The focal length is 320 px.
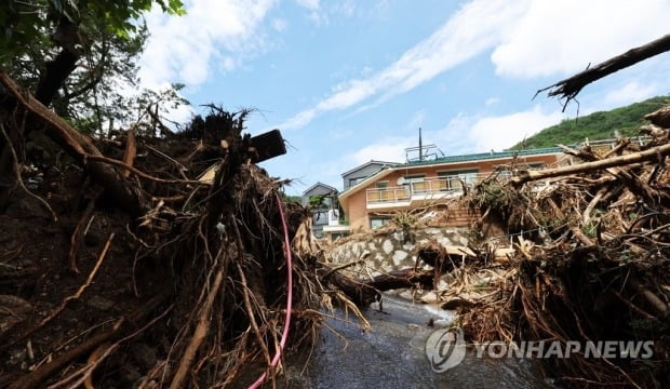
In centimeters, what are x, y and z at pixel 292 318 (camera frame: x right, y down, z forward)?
(-55, 159, 411)

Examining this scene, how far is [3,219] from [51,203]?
0.41 m

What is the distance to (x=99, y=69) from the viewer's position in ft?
22.4

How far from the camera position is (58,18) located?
9.50ft

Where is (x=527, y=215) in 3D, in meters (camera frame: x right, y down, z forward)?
(4.74, 0.52, 7.86)

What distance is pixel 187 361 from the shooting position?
2311 millimetres

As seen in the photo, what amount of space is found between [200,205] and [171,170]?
125 cm

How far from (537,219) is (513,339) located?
4215 mm

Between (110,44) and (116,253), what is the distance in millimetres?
8398

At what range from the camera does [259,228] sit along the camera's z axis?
4.16 metres

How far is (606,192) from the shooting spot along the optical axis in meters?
5.11

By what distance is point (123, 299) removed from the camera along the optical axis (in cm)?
288

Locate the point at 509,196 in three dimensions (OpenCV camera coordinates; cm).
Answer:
(456, 4, 836)

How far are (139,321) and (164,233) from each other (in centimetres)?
92

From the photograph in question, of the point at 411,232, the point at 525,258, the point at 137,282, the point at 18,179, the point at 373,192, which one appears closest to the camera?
the point at 18,179

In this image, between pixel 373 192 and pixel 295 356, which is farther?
pixel 373 192

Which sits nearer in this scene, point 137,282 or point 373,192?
point 137,282

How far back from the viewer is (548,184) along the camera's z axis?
6316 mm

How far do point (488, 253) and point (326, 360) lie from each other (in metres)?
3.21

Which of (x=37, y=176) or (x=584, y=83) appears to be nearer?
(x=584, y=83)

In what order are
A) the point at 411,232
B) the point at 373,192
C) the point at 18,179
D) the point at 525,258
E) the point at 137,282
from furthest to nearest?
the point at 373,192 > the point at 411,232 > the point at 525,258 > the point at 137,282 > the point at 18,179

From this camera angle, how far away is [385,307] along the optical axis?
7.57 metres

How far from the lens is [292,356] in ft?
13.7
